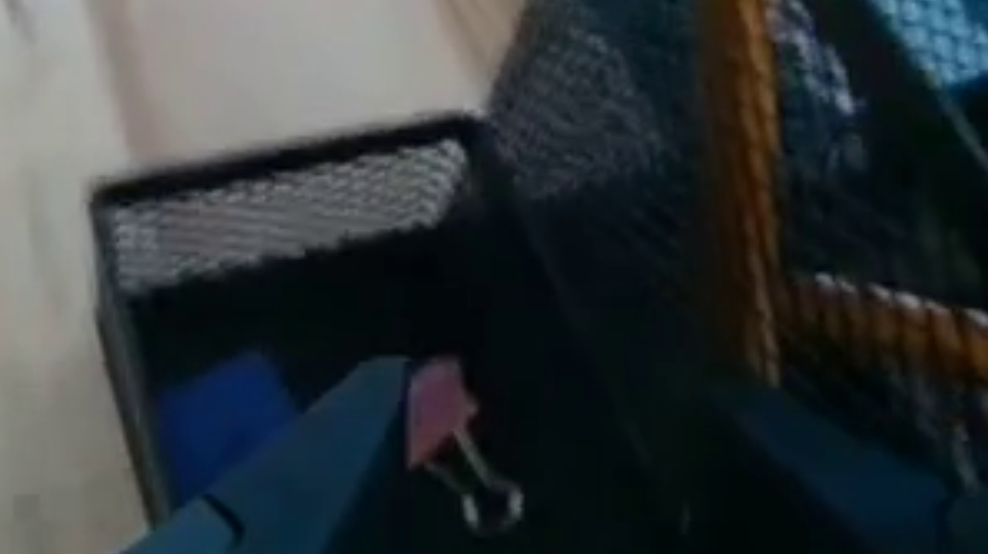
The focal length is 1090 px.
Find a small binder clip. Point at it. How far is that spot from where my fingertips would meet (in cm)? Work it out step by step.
Where the fingertips would meet: at (563, 404), depth: about 10.9 cm
Small binder clip: at (442, 403), depth: about 15.9 cm
Forward = object depth - fingertip depth = 15.9 - 10.9 = 5.0 cm
Right of the fingertips: about -1.3 cm
Down from the fingertips: about 0.8 cm
Distance = sqrt(forward^2 + right^2 + down^2) = sqrt(5.0^2 + (-1.3)^2 + 0.8^2) = 5.2 cm
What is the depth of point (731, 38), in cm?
10.9
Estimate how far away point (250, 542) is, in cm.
6.7
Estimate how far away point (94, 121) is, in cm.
17.8
